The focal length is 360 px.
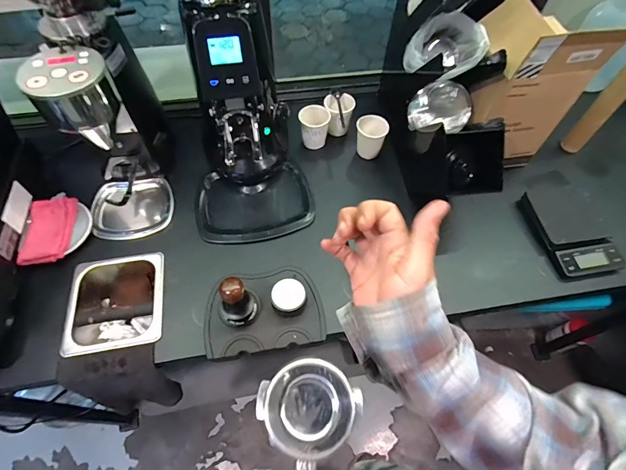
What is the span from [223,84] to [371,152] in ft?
1.210

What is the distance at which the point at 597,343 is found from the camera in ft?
4.864

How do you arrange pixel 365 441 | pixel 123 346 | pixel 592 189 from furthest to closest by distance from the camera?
1. pixel 365 441
2. pixel 592 189
3. pixel 123 346

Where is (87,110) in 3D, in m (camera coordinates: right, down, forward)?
(-0.364, -0.200, 0.579)

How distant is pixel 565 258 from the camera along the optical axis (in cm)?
69.5

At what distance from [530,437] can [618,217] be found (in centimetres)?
104.6

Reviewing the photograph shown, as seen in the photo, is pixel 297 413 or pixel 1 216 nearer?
pixel 297 413

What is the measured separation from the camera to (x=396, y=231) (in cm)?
31.7

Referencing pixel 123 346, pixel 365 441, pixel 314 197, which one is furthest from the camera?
pixel 365 441

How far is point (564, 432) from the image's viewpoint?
0.291 metres

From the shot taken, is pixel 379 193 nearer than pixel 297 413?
No

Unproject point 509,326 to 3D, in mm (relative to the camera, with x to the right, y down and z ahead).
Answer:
(903, 416, 1643)

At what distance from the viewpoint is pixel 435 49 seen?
27.35 inches

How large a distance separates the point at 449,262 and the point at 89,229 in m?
0.716

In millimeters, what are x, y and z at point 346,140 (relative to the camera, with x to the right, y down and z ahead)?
(82, -229, 874)

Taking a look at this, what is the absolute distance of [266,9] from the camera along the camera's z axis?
2.539ft

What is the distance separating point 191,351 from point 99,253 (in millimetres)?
272

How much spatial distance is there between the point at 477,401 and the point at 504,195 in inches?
23.85

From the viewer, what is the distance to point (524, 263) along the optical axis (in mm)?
706

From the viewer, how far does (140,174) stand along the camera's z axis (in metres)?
0.769

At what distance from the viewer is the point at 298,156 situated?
84.3cm

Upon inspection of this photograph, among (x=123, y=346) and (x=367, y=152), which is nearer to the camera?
(x=123, y=346)

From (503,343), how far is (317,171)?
1271mm
